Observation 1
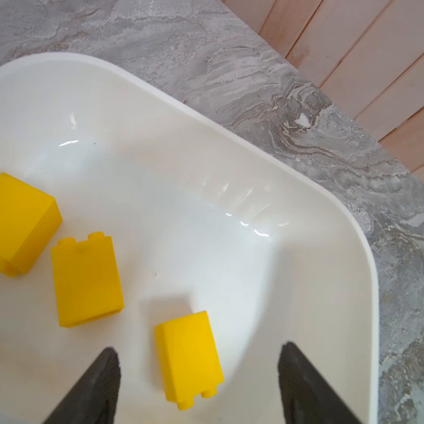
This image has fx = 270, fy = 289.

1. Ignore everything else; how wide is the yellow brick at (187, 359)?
roughly 3.5 centimeters
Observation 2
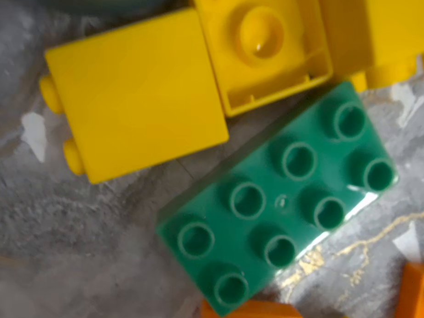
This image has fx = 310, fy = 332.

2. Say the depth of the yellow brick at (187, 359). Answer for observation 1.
roughly 15.8 centimeters
